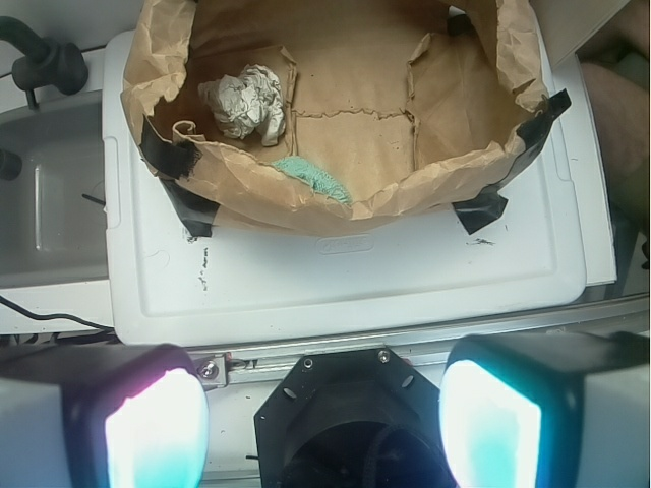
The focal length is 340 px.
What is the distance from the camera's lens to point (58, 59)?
29.5 centimetres

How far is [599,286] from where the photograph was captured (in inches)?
11.18

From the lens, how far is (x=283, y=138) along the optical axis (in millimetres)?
290

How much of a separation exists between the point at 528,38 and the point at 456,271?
17.6 centimetres

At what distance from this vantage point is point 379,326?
0.282 meters

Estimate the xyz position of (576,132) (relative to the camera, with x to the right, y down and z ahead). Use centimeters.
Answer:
(24.6, -10.7, 28.8)

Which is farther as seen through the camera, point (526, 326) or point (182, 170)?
point (526, 326)

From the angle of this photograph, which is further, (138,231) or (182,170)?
(138,231)

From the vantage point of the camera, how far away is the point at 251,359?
0.933 feet

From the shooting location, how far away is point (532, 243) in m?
0.284

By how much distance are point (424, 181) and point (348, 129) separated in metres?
0.139

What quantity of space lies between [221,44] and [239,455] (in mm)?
361

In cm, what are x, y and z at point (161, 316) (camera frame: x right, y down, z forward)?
(-12.9, 5.9, 28.9)

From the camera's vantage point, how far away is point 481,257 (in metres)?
0.284

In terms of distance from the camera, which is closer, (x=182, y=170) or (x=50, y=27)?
(x=182, y=170)

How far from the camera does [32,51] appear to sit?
0.895 ft

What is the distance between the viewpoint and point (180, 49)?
0.196m

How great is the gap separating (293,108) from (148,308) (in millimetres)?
218

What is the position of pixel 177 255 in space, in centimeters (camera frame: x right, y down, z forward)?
(-11.5, 0.6, 29.2)

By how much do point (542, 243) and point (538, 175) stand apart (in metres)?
0.061

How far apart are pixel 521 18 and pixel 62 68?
0.384 metres
